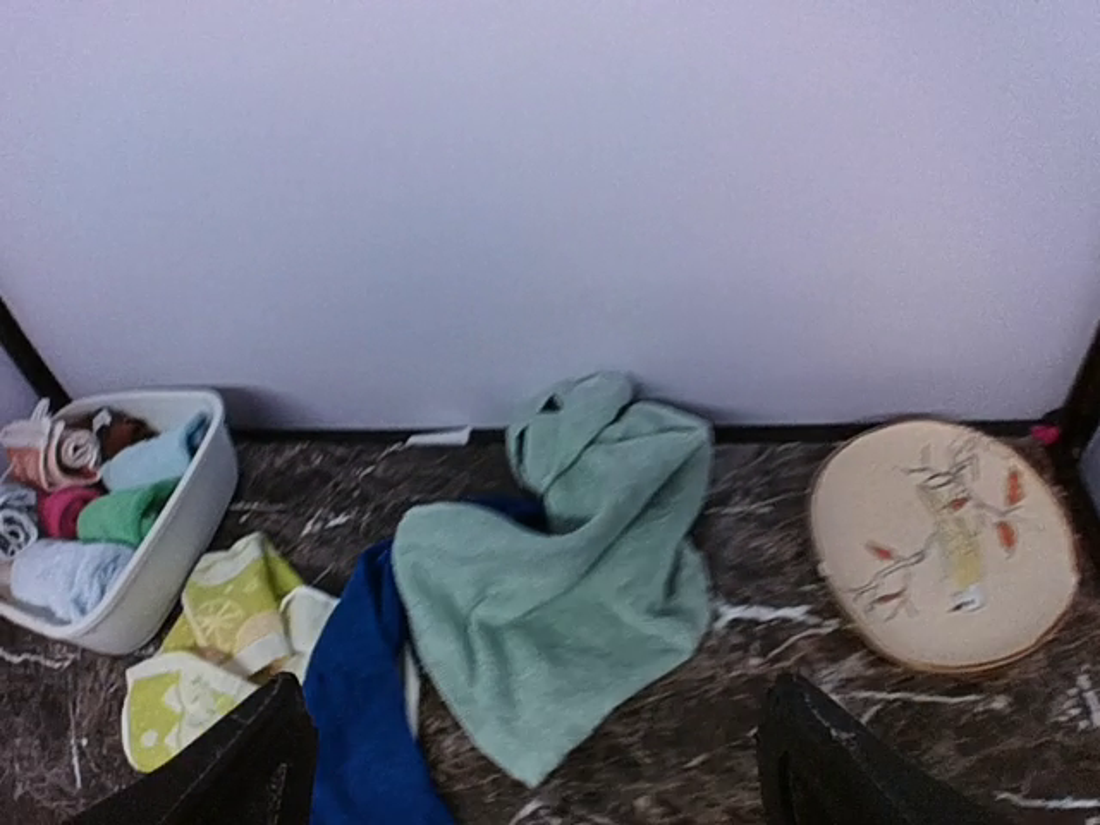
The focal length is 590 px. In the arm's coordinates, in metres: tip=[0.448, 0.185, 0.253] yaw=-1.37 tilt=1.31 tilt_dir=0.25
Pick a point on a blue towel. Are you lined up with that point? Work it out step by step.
Blue towel: pixel (372, 769)
Where the gripper would land, going straight down: below the picture
Gap right in the picture ≈ -0.141 m
Gap up in the picture ≈ 0.048 m
Picture right, in the arm's axes = (cos(yaw), sin(yaw)) = (cos(-1.37), sin(-1.37)) = (0.199, -0.980)
Picture up, in the arm's axes = (-sin(yaw), cos(yaw)) = (0.980, 0.199)
Move = gap right * picture right + gap up * picture up = -0.141 * (0.199, -0.980) + 0.048 * (0.980, 0.199) = (0.019, 0.148) m
Target = tip + move = (0.448, 0.185) + (0.019, 0.148) = (0.467, 0.333) m
Length of the move = sqrt(0.019^2 + 0.148^2) = 0.149 m
Lined up (within 0.02 m)? 0.149 >= 0.02, so no
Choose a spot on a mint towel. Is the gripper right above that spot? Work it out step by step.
Mint towel: pixel (540, 628)
Where the gripper would land, going straight down: below the picture
Gap right in the picture ≈ -0.042 m
Gap up in the picture ≈ 0.141 m
Picture right, in the arm's axes = (cos(yaw), sin(yaw)) = (cos(-1.37), sin(-1.37)) = (0.199, -0.980)
Picture up, in the arm's axes = (-sin(yaw), cos(yaw)) = (0.980, 0.199)
Move = gap right * picture right + gap up * picture up = -0.042 * (0.199, -0.980) + 0.141 * (0.980, 0.199) = (0.130, 0.069) m
Target = tip + move = (0.448, 0.185) + (0.130, 0.069) = (0.578, 0.254) m
Length of the move = sqrt(0.130^2 + 0.069^2) = 0.147 m
Lined up (within 0.02 m)? 0.147 >= 0.02, so no
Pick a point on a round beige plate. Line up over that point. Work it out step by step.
Round beige plate: pixel (941, 537)
Where the gripper would land, going straight down: below the picture
Gap right in the picture ≈ 0.233 m
Gap up in the picture ≈ 0.155 m
Picture right, in the arm's axes = (cos(yaw), sin(yaw)) = (cos(-1.37), sin(-1.37)) = (0.199, -0.980)
Picture up, in the arm's axes = (-sin(yaw), cos(yaw)) = (0.980, 0.199)
Move = gap right * picture right + gap up * picture up = 0.233 * (0.199, -0.980) + 0.155 * (0.980, 0.199) = (0.198, -0.197) m
Target = tip + move = (0.448, 0.185) + (0.198, -0.197) = (0.646, -0.012) m
Length of the move = sqrt(0.198^2 + (-0.197)^2) = 0.279 m
Lined up already (within 0.02 m)? 0.279 >= 0.02, so no
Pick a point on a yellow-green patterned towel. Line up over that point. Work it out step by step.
Yellow-green patterned towel: pixel (250, 626)
Where the gripper would land, going straight down: below the picture
Gap right in the picture ≈ -0.250 m
Gap up in the picture ≈ 0.143 m
Picture right, in the arm's axes = (cos(yaw), sin(yaw)) = (cos(-1.37), sin(-1.37)) = (0.199, -0.980)
Picture up, in the arm's axes = (-sin(yaw), cos(yaw)) = (0.980, 0.199)
Move = gap right * picture right + gap up * picture up = -0.250 * (0.199, -0.980) + 0.143 * (0.980, 0.199) = (0.090, 0.273) m
Target = tip + move = (0.448, 0.185) + (0.090, 0.273) = (0.538, 0.458) m
Length of the move = sqrt(0.090^2 + 0.273^2) = 0.287 m
Lined up already (within 0.02 m)? 0.287 >= 0.02, so no
